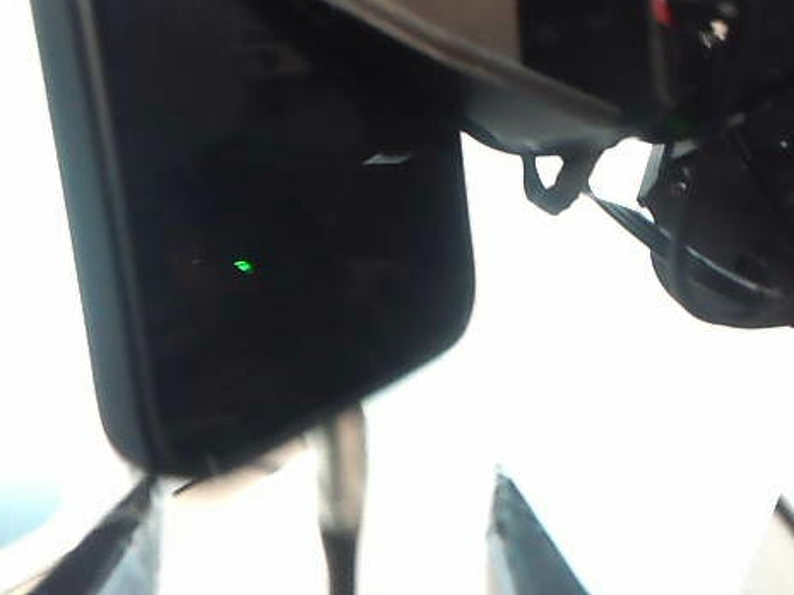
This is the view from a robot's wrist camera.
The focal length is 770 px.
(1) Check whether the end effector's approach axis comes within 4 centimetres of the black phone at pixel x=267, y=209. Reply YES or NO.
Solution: YES
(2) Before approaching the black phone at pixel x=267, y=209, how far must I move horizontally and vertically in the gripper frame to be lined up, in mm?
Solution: left by 9 millimetres, up by 24 millimetres
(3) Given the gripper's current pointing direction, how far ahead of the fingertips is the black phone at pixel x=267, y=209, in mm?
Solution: about 28 millimetres
